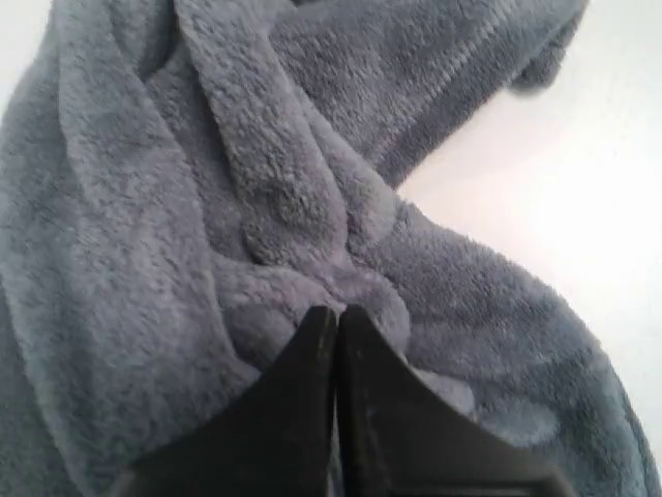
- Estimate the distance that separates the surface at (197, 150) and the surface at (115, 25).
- That's roughly 1.9 in.
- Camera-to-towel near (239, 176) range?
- I'd estimate 7.0 in.
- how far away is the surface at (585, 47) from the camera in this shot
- That's 9.3 in.
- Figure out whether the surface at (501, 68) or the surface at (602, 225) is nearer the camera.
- The surface at (501, 68) is the nearer one.
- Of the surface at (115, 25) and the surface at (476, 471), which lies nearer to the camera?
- That would be the surface at (476, 471).
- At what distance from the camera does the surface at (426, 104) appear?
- Approximately 8.1 in.
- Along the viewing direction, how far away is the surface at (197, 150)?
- It's 7.0 in away.
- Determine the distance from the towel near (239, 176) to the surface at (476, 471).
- ~5.5 in
